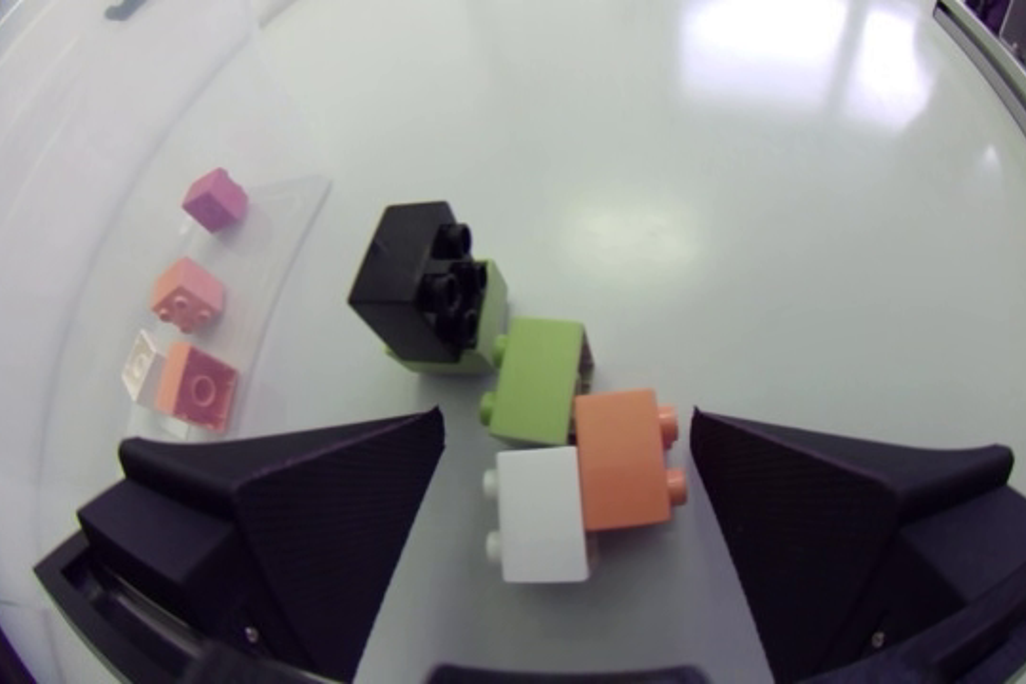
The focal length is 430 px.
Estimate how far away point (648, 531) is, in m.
0.110
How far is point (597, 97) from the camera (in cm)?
19.4
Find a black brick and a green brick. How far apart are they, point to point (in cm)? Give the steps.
Black brick: pixel (422, 282), depth ≈ 9.4 cm
Green brick: pixel (538, 377), depth ≈ 10.3 cm
Difference across the image ≈ 3.4 cm
Depth difference = 10.3 − 9.4 = 0.9 cm
Total distance = √(difference across the image² + depth difference²) = √(3.4² + 0.9²) = 3.5 cm
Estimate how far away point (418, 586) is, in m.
0.110
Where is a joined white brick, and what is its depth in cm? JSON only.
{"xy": [542, 517], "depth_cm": 8.8}
